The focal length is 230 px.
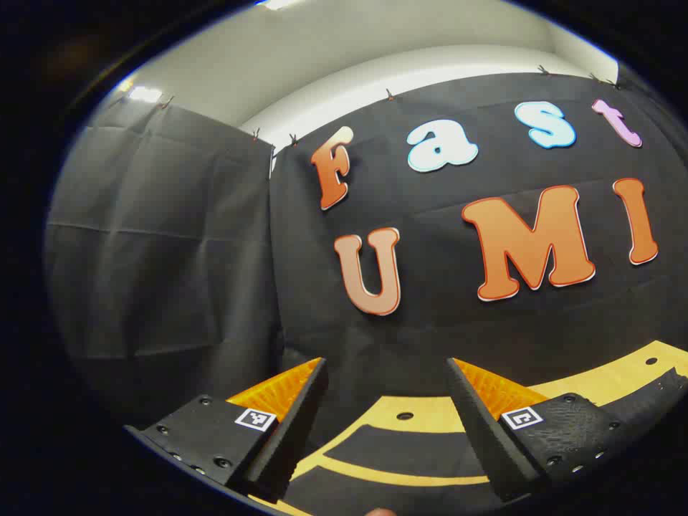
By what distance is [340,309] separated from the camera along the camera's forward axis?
0.859 m

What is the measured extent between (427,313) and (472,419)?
0.659m

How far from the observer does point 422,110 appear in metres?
0.637

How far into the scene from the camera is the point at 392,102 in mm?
706

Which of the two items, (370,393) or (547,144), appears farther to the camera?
(370,393)

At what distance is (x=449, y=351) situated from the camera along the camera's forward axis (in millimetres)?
646

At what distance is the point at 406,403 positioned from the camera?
677mm

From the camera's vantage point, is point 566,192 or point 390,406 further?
point 390,406

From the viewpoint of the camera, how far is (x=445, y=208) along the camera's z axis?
61.5 cm

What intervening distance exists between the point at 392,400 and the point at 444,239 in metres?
0.730

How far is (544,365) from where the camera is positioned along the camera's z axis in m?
0.455

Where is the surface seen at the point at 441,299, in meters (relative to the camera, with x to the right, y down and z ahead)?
(0.299, 0.149, 0.650)

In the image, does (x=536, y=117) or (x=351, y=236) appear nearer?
(x=536, y=117)

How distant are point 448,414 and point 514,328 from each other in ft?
1.275

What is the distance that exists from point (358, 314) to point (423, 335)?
25.6 cm

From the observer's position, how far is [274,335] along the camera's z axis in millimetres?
888

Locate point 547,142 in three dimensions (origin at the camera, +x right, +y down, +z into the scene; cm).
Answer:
(55.4, -39.1, 37.5)

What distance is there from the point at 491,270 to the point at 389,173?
48.7cm

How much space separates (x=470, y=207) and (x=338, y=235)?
1.584 ft

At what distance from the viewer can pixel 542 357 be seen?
462mm

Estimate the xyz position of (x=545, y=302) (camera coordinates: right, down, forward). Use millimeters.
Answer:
(570, 148, 457)
